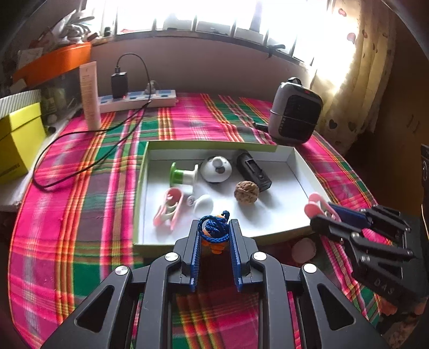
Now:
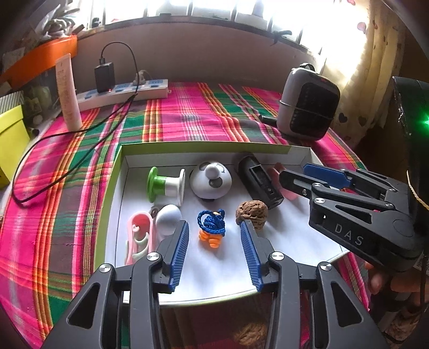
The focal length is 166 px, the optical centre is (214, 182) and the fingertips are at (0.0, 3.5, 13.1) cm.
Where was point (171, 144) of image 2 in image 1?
[185, 142]
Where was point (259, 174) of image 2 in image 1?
[252, 165]
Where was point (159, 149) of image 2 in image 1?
[176, 146]
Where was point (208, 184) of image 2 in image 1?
[214, 171]
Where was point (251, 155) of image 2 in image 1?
[246, 152]
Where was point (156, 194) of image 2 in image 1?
[176, 182]
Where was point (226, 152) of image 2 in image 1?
[227, 149]
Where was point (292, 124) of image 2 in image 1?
[280, 130]
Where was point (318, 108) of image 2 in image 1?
[302, 116]
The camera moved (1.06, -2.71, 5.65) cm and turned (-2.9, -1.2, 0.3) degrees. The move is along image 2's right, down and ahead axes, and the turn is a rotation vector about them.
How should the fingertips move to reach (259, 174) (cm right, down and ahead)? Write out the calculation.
Same point in image 1: (252, 165)
Lens distortion: small
With the camera's turn undone = (252, 165) rotated by (2.9, 1.2, -0.3) degrees = (256, 156)
Shift in y = 156 - 174 = -18 px
Pixels from centre = 156 - 182 = -26 px
Depth = (focal length * move down - pixels from centre * move ahead) / shift = (166 * (-2.71) - (-26) * 5.65) / (-18) = (-449.86 - (-146.9)) / (-18) = -302.96 / (-18) = 16.8 cm
Right of the camera ≈ 4.7 cm
Down from the camera ≈ -0.9 cm
Offset = (right, down, depth) - fingertips = (4.7, -0.9, 16.8) - (0.0, 3.5, 13.1) = (4.7, -4.4, 3.7) cm
Between the fingers? no
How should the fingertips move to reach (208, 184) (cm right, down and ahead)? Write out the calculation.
Same point in image 1: (214, 171)
Lens distortion: small
With the camera's turn undone = (214, 171) rotated by (2.9, 1.2, -0.3) degrees = (217, 163)
Shift in y = 163 - 184 = -21 px
Pixels from centre = 163 - 182 = -19 px
Depth = (focal length * move down - pixels from centre * move ahead) / shift = (166 * (-2.71) - (-19) * 5.65) / (-21) = (-449.86 - (-107.35)) / (-21) = -342.51 / (-21) = 16.3 cm
Right of the camera = (x - centre x) * depth / focal length = (208 - 214) * 16.3 / 166 = -0.6 cm
Down from the camera = (y - centre y) * depth / focal length = (184 - 182) * 16.3 / 166 = 0.2 cm
Offset = (right, down, depth) - fingertips = (-0.6, 0.2, 16.3) - (0.0, 3.5, 13.1) = (-0.6, -3.3, 3.2) cm
Between the fingers? no
